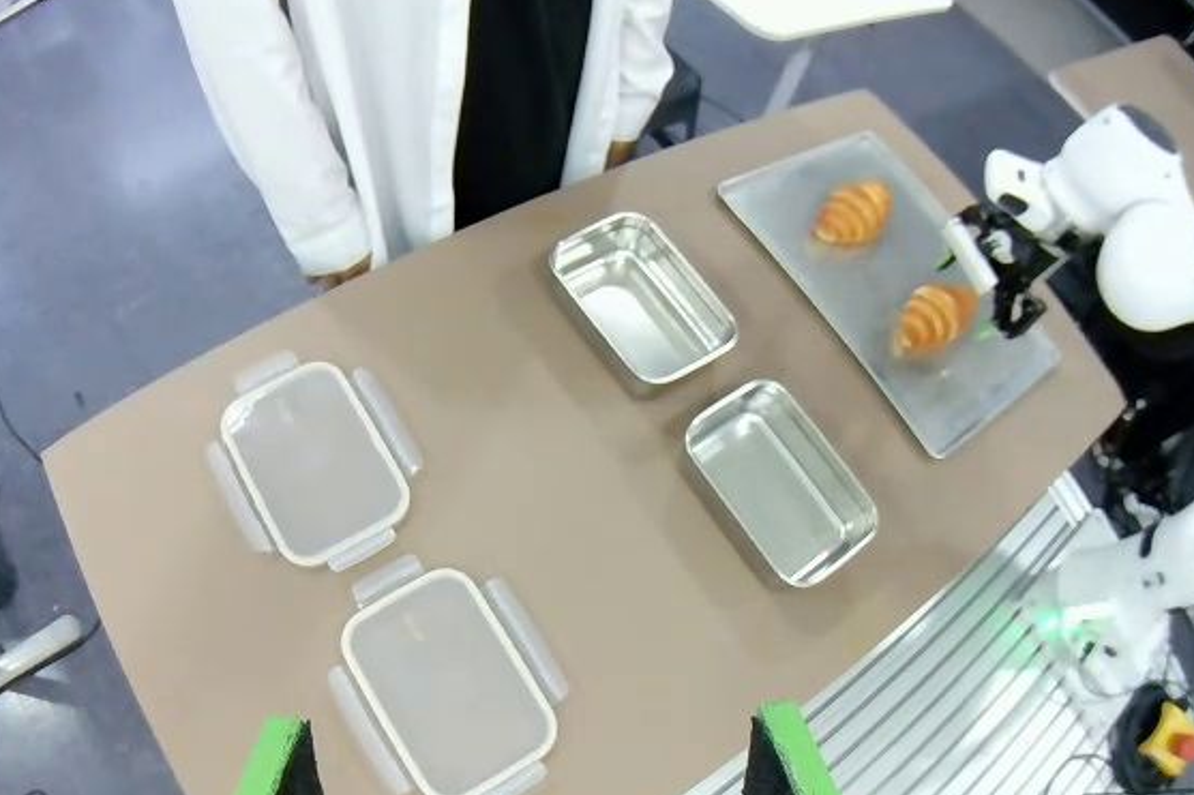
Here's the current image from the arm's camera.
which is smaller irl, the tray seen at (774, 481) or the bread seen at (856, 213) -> the bread
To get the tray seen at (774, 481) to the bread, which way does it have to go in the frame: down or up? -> up
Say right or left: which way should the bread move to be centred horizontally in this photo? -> left
